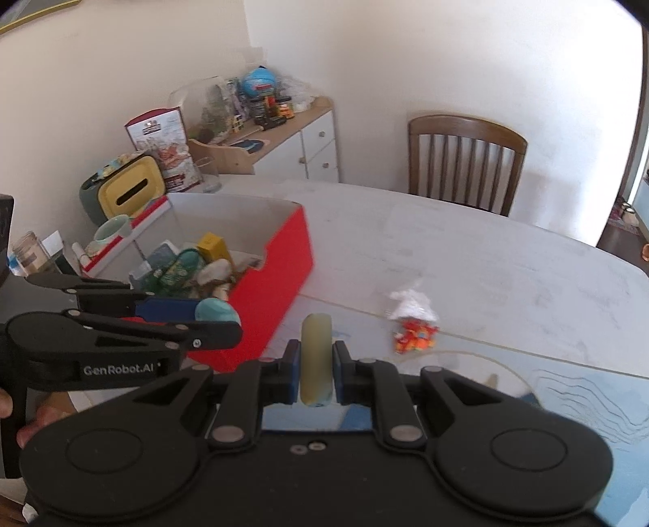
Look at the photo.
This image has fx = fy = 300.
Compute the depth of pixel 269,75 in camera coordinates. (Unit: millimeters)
Close to 1014 millimeters.

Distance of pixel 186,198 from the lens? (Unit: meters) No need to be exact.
Its depth is about 0.46 meters.

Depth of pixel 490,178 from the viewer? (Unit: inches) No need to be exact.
That's 38 inches.

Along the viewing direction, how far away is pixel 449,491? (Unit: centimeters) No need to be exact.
That's 4 centimeters.

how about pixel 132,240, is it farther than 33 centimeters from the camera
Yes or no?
yes

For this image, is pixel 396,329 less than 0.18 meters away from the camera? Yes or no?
no

